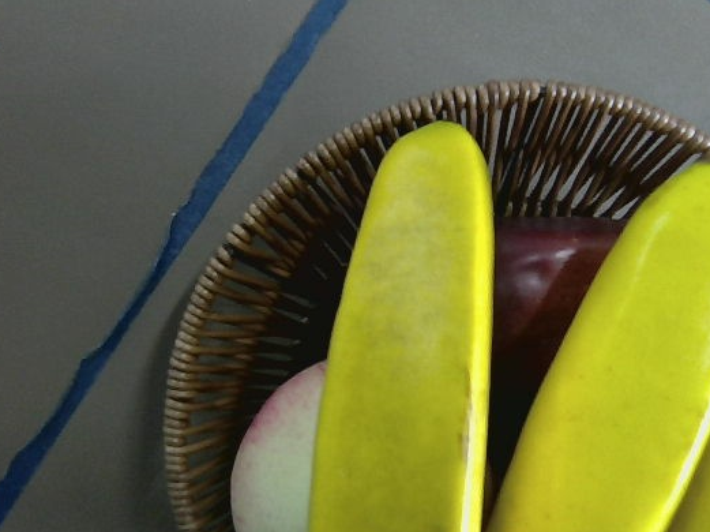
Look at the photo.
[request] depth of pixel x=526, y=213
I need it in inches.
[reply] 9.3 in or so.
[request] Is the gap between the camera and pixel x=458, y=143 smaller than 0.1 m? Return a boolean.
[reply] false
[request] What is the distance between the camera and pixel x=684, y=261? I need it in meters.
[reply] It's 0.150 m away.
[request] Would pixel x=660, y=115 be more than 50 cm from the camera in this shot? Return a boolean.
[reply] false
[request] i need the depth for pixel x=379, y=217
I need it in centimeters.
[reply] I'd say 16.1 cm.
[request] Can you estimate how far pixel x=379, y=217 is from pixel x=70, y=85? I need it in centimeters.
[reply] Approximately 14.9 cm.
